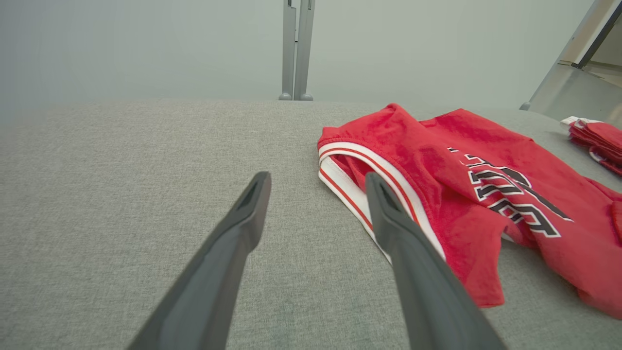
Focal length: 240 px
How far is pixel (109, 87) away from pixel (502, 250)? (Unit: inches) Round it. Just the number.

35

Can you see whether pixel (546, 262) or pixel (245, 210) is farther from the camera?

pixel (546, 262)

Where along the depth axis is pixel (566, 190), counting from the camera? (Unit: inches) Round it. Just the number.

11

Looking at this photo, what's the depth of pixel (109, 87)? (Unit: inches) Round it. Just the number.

25

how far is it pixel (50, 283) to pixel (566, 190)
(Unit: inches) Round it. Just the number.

20

